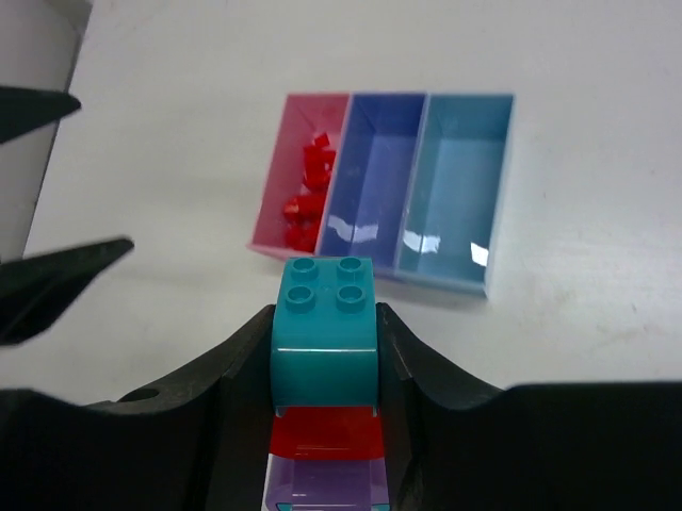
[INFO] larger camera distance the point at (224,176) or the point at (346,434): the point at (224,176)
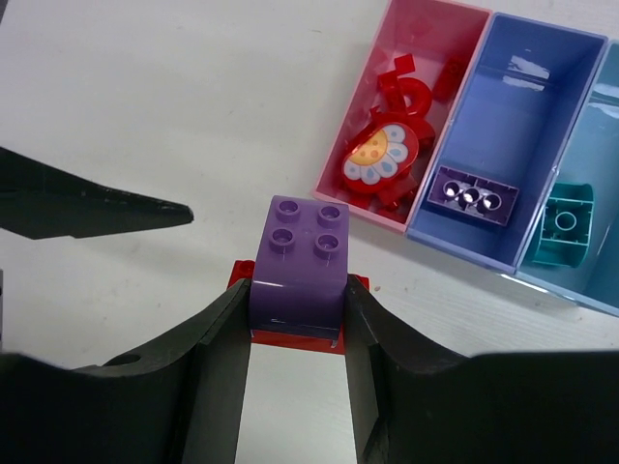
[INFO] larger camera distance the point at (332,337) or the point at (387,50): the point at (387,50)
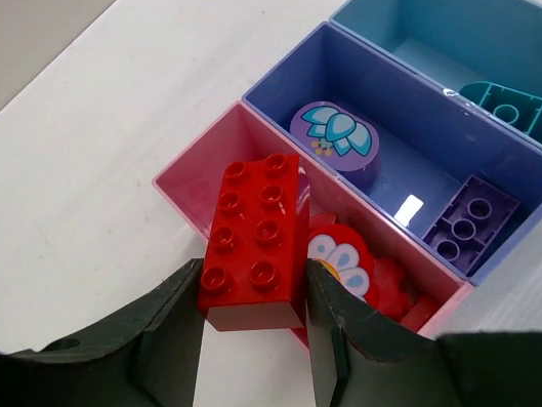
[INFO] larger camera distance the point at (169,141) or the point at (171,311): the point at (169,141)
